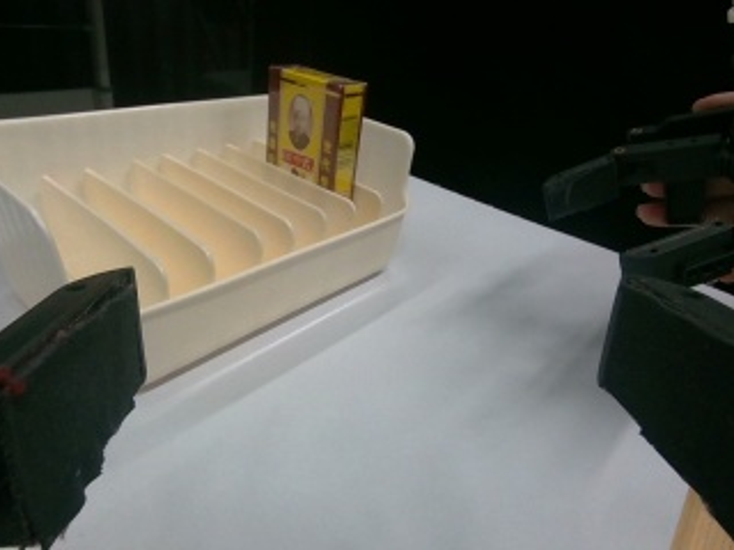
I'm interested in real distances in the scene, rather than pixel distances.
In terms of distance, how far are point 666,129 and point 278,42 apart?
1.326 m

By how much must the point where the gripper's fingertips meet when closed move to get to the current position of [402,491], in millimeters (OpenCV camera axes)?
(14, 81, 92)

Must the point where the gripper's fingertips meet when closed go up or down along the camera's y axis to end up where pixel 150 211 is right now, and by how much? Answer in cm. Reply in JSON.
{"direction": "up", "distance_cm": 4.0}

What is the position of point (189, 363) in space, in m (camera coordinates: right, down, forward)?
(-0.090, 0.045, 0.246)

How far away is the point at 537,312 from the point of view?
1.130ft

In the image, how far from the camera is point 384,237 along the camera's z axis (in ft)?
1.063

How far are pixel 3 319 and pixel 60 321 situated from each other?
0.790ft

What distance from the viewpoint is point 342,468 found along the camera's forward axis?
8.29 inches

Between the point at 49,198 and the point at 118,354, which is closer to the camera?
the point at 118,354

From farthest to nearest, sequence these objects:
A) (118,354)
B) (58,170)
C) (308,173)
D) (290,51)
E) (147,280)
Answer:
(290,51) → (308,173) → (58,170) → (147,280) → (118,354)

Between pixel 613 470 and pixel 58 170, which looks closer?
pixel 613 470

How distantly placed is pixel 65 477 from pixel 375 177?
12.19 inches

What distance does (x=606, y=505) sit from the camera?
219 mm

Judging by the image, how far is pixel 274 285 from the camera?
0.843ft

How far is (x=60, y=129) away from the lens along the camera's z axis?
0.264 metres

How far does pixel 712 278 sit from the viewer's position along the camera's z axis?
21.3cm

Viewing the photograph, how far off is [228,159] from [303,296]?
0.133 m

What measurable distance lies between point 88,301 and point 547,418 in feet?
0.781

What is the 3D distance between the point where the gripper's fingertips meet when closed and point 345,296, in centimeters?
20.9

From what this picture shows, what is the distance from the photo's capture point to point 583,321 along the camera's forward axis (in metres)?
0.344

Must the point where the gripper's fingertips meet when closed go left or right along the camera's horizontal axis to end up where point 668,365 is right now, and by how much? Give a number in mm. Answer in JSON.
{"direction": "right", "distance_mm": 46}

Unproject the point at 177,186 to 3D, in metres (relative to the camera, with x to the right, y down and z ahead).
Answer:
(-0.109, -0.051, 0.279)

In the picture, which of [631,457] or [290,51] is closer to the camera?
[631,457]

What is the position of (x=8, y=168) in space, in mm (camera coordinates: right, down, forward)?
(-191, -57, 248)

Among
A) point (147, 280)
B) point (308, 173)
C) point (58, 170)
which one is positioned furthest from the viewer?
point (308, 173)

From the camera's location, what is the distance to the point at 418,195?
1.644 feet
